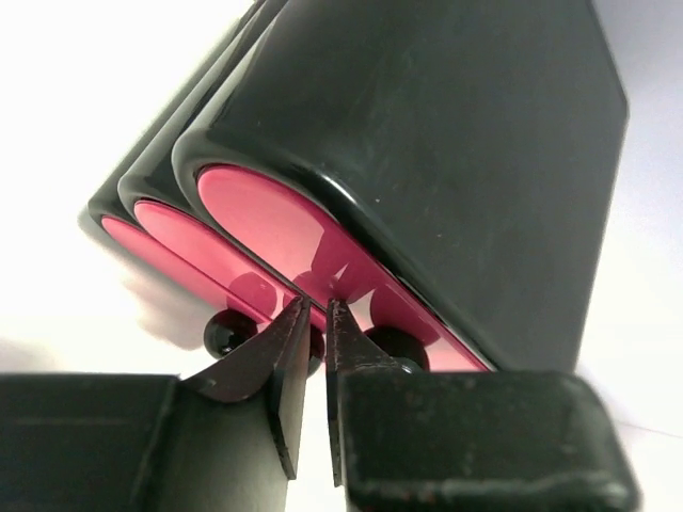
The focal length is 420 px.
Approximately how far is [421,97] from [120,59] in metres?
0.200

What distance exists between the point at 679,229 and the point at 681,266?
0.162 feet

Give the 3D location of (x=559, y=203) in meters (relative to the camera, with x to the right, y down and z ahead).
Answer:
(0.094, -0.024, 0.173)

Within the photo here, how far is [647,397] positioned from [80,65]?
76.6 centimetres

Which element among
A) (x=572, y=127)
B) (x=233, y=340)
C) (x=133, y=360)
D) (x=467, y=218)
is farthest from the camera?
(x=133, y=360)

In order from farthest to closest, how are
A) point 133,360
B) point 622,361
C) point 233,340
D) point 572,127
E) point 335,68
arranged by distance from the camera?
point 622,361 → point 133,360 → point 233,340 → point 572,127 → point 335,68

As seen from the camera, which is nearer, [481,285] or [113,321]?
[481,285]

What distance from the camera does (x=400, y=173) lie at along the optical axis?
0.112 m

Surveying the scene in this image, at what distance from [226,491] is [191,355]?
0.222m

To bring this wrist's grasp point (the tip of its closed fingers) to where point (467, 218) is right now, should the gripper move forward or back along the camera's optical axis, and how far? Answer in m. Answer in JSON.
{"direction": "back", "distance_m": 0.019}

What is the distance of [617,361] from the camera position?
543 mm

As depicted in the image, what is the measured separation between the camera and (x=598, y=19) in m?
0.218

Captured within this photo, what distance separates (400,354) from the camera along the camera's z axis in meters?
0.139

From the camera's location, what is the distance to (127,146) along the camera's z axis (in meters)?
0.237

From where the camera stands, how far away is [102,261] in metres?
0.228

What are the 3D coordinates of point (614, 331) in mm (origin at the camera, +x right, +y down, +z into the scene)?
(326, 83, 481)

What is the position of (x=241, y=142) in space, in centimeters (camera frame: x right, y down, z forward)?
(-2.1, -2.7, 9.6)

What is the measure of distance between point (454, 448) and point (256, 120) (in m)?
0.086

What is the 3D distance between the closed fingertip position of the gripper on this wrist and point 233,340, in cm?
8.5

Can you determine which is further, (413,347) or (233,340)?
(233,340)

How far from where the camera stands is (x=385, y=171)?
0.108 meters

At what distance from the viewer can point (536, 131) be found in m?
0.164

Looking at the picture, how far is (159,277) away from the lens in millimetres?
248

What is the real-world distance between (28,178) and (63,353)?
9.1cm

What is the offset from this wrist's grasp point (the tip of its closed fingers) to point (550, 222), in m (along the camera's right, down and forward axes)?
(0.092, -0.032, 0.017)

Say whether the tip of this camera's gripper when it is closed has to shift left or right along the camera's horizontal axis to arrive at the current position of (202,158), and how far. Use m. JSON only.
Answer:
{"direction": "left", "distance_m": 0.027}

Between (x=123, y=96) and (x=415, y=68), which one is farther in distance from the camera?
(x=123, y=96)
